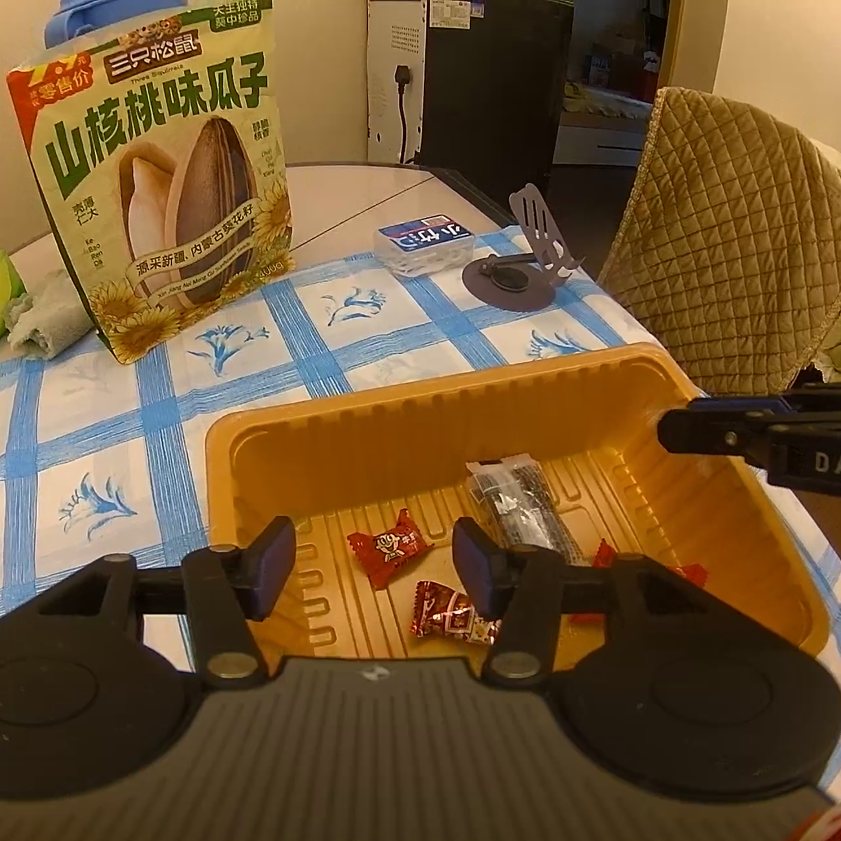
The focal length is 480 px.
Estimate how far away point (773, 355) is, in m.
0.539
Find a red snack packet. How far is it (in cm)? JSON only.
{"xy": [382, 553], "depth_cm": 23.8}
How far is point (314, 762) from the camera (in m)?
0.043
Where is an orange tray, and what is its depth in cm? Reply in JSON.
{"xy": [339, 465], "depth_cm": 25.1}
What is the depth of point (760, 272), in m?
0.528
